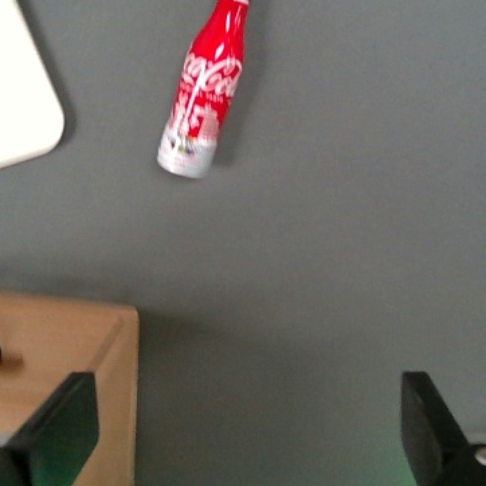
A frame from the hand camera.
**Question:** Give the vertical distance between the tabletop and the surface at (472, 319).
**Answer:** 0.000 m

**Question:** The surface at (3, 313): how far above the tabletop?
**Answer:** 0.034 m

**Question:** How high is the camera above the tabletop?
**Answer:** 0.524 m

